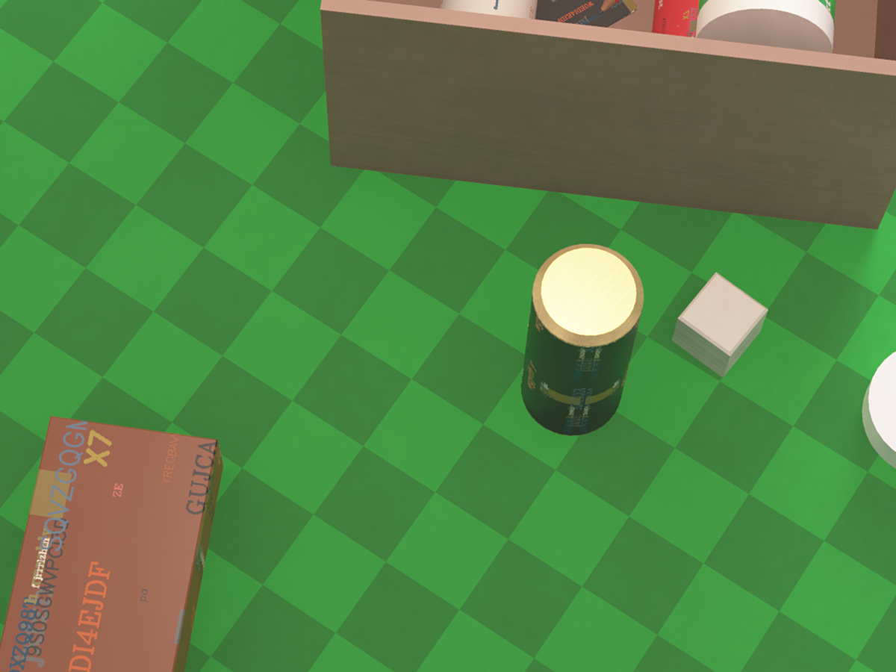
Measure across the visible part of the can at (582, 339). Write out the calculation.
Actual size ≈ 5.2 cm
Opposite edges: (527, 333), (632, 346)
Size in the image = √((632 − 527)² + (346 − 333)²) = 106 px
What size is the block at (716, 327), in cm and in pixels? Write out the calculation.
Actual size ≈ 4.4 cm
Opposite edges: (695, 357), (743, 291)
Size in the image = √((743 − 695)² + (357 − 291)²) = 82 px
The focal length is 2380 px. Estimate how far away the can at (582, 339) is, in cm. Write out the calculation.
Distance from the camera = focal length × actual size ÷ size in the image = 2380 × 5.2 ÷ 106 = 116.8 cm
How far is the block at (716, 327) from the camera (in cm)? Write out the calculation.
Distance from the camera = focal length × actual size ÷ size in the image = 2380 × 4.4 ÷ 82 = 127.7 cm
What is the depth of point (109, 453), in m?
1.195
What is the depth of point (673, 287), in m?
1.279
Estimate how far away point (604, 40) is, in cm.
114.1
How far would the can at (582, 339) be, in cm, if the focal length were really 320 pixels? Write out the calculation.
Distance from the camera = focal length × actual size ÷ size in the image = 320 × 5.2 ÷ 106 = 15.7 cm
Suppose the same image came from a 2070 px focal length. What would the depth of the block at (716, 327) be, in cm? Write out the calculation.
Distance from the camera = focal length × actual size ÷ size in the image = 2070 × 4.4 ÷ 82 = 111.1 cm
